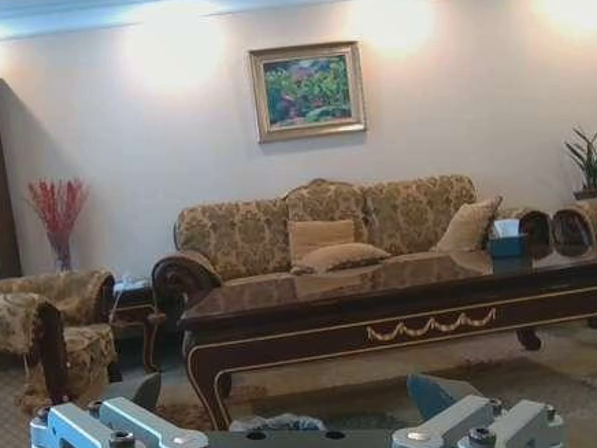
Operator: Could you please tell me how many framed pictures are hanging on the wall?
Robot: There is one framed picture on the wall.
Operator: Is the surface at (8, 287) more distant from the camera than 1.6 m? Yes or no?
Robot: yes
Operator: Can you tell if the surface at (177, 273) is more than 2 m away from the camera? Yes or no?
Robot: yes
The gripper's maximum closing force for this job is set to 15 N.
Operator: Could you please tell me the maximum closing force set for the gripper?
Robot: 15 N
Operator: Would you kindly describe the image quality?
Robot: Slightly soft and grainy.
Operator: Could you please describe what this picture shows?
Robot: A robot gripper is in the foreground of a living room with an ornate patterned sofa, a dark wooden coffee table, armchairs, plants and a framed painting on the wall.
